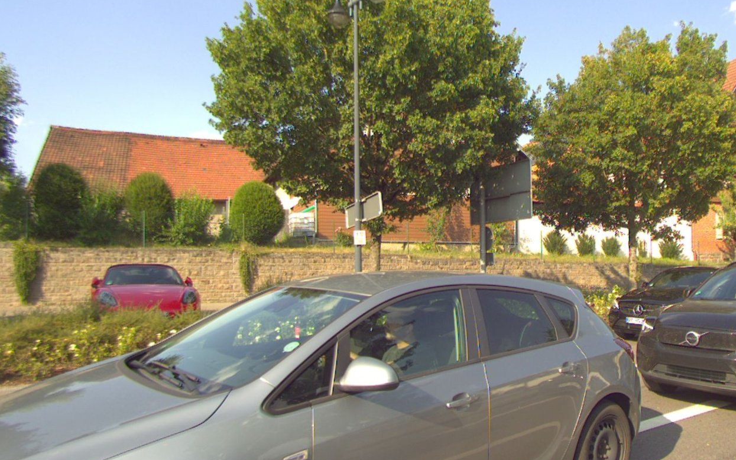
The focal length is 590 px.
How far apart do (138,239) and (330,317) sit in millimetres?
21224

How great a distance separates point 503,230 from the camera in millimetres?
27736

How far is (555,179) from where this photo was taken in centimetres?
1815

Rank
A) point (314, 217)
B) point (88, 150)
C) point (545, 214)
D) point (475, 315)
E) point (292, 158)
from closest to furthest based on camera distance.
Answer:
point (475, 315) → point (292, 158) → point (545, 214) → point (314, 217) → point (88, 150)

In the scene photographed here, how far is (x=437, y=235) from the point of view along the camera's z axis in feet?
88.2

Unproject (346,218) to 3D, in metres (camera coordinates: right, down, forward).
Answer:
(-0.40, -0.21, 11.64)

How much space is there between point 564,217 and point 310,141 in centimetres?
974

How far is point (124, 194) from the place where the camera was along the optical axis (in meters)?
22.6

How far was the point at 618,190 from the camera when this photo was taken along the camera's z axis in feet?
68.9

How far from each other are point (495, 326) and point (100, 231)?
814 inches

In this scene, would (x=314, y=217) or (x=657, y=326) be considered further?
(x=314, y=217)

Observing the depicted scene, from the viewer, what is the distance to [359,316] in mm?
2793

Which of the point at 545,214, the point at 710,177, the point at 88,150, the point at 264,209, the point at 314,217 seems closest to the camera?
the point at 710,177

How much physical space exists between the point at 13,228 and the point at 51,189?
1.68 metres

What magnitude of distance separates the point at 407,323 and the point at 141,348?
61.6 inches

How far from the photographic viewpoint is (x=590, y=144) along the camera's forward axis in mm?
16303

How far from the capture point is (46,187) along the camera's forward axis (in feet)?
69.9

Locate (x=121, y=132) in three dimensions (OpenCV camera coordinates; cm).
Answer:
(-1699, -645, 4382)

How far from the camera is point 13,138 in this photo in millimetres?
21997

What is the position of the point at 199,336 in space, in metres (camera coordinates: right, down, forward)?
(-1.02, 0.63, 3.69)

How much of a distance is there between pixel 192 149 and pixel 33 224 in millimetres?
22551

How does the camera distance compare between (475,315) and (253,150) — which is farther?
(253,150)

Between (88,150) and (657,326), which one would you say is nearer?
(657,326)
